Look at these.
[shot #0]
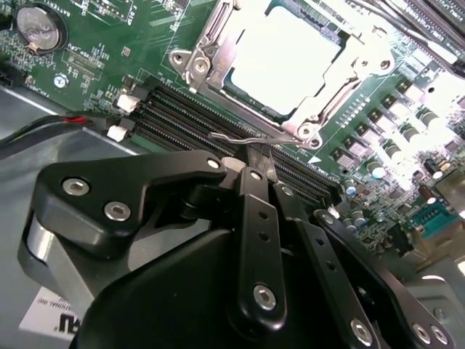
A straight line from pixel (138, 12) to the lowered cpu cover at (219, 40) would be 1.7 inches long.
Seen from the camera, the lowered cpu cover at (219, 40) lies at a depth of 5.6 inches.
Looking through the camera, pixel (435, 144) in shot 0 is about 6.9 inches away.
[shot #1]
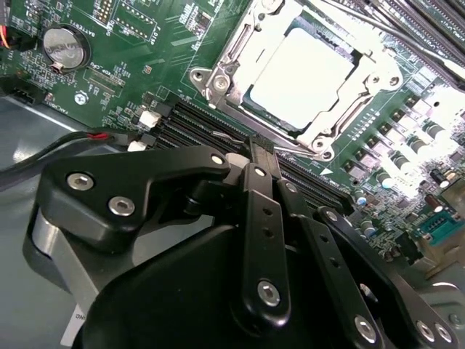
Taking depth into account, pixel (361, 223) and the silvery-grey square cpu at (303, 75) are 4.9 inches apart.
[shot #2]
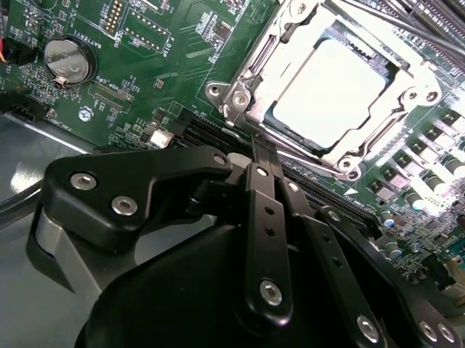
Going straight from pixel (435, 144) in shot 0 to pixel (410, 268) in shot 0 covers 3.6 inches.
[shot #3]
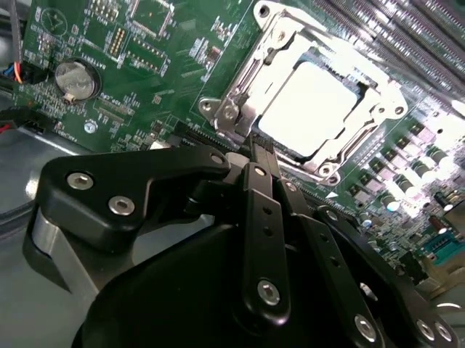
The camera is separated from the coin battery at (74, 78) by 5.9 inches.
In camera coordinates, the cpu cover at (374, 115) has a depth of 6.3 inches.
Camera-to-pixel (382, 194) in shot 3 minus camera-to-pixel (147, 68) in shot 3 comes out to 1.6 inches.
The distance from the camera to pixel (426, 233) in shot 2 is 7.7 inches.
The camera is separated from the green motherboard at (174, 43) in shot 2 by 5.3 inches.
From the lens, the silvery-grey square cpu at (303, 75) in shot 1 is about 6.0 inches away.
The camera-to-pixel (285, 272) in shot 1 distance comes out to 2.9 inches.
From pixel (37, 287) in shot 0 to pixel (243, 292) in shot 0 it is 3.3 inches.
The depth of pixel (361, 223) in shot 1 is 8.5 inches.
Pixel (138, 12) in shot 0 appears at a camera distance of 5.6 inches.
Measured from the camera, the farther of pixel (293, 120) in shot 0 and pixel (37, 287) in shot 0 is pixel (293, 120) in shot 0.
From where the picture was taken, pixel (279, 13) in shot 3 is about 5.3 inches away.
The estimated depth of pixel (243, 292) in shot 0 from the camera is 2.5 inches.
